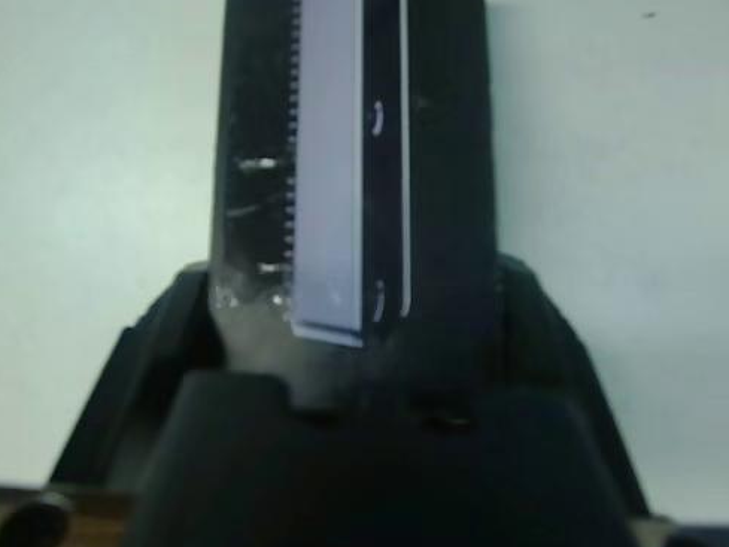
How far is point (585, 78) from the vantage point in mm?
136

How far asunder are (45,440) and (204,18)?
14.1 centimetres

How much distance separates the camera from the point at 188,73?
0.138 meters

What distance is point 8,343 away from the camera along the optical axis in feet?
0.438

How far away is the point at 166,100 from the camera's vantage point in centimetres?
13.8

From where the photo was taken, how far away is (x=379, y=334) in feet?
0.269

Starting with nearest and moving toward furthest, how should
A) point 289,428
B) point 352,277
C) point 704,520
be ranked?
point 289,428
point 352,277
point 704,520

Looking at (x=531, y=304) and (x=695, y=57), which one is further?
(x=695, y=57)

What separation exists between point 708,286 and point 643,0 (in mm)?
87

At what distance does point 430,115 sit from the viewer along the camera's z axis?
0.290 feet

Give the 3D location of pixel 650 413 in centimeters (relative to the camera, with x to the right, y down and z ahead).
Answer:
(8.5, 4.2, 13.1)

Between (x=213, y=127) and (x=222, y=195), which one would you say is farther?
(x=213, y=127)

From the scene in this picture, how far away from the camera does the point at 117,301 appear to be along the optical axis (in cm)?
13.4

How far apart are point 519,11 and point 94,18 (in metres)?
0.131

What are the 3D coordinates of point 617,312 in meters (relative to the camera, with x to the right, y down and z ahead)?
(0.075, 0.012, 0.132)

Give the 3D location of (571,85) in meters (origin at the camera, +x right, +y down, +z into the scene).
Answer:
(0.061, -0.055, 0.136)

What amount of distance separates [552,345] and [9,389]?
0.516 feet

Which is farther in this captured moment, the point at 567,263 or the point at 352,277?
the point at 567,263

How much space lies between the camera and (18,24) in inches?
5.50

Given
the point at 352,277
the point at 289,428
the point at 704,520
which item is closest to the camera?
the point at 289,428

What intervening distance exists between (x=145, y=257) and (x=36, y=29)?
8.2 cm

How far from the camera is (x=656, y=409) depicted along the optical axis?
0.131m

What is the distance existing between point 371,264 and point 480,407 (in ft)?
0.121
